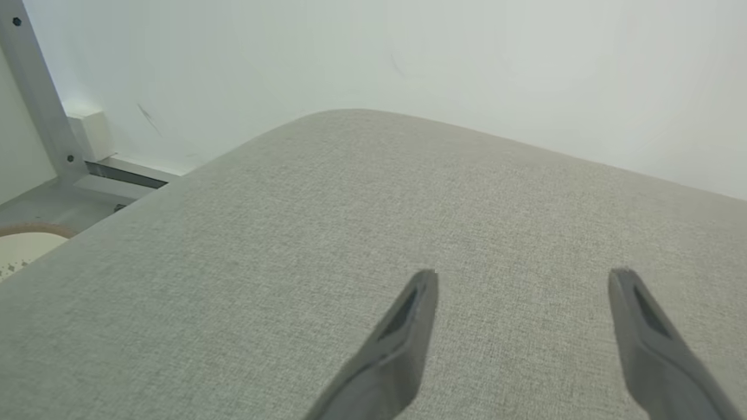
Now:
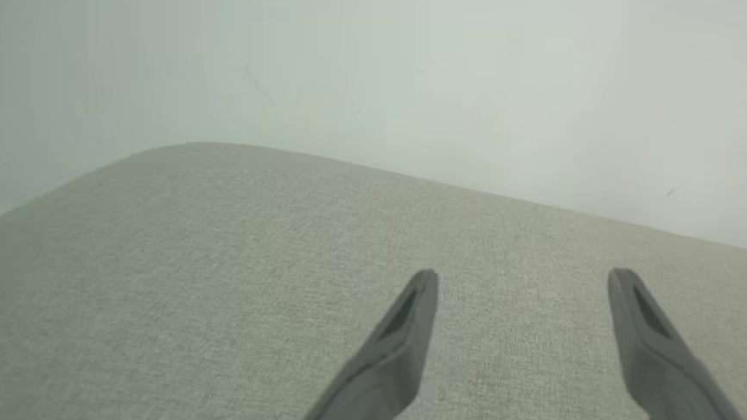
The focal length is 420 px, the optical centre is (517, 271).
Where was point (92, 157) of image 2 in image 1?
[249, 121]
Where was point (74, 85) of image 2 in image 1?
[239, 57]
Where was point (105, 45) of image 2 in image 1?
[268, 22]
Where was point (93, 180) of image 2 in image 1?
[281, 134]
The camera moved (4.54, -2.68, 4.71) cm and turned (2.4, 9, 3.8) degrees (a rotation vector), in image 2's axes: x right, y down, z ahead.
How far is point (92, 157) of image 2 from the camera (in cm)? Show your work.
Match in image 1: (249, 121)
Lens distortion: too large to triangulate
Depth: about 58.1 cm
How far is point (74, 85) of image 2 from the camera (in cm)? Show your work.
Match in image 1: (239, 57)
Lens distortion: too large to triangulate
Depth: about 52.8 cm
